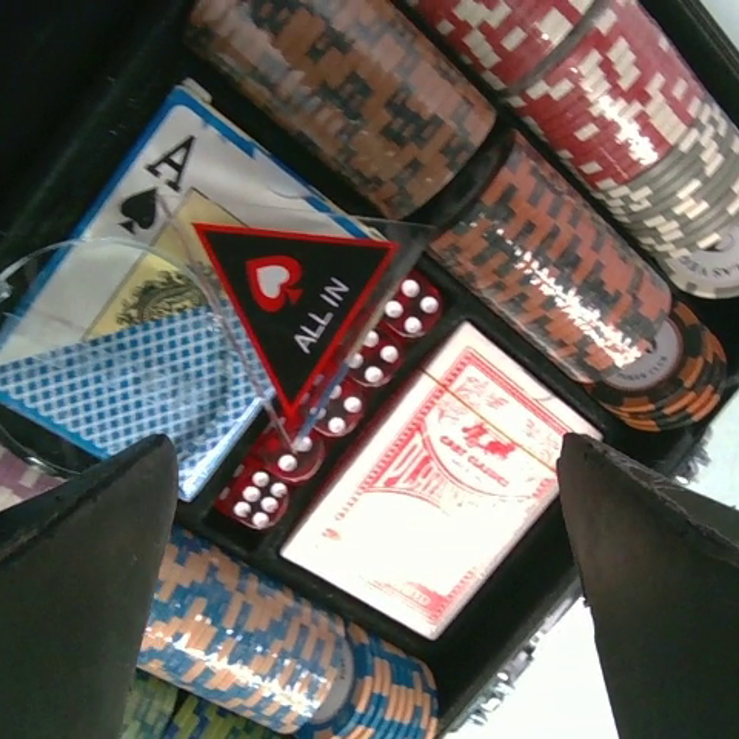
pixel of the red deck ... (x=441, y=479)
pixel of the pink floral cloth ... Not in frame.
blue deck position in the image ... (x=102, y=387)
